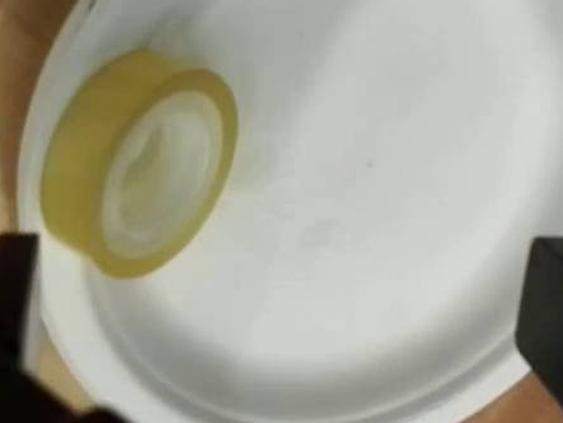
### does point [101, 297] sit further than 0.4 m away from the lens
A) Yes
B) No
B)

### From where this photo was taken, how far away is point [249, 145]?
A) 0.217 m
B) 0.442 m
A)

### From the camera's point of view, is point [0, 77] more than 0.4 m away?
A) Yes
B) No
B)

### What's the distance from my viewpoint to point [488, 408]?
A) 0.301 m
B) 0.434 m
A)

### how far away is point [488, 408] from point [143, 208]
A) 0.151 m
B) 0.272 m
C) 0.488 m
D) 0.084 m
A)

### I want the depth gap: how far behind point [550, 253] is point [143, 208]?
A) 0.045 m
B) 0.031 m
B)

### From where this photo was taken, how far away is point [47, 110]?
A) 0.181 m
B) 0.330 m
C) 0.601 m
A)

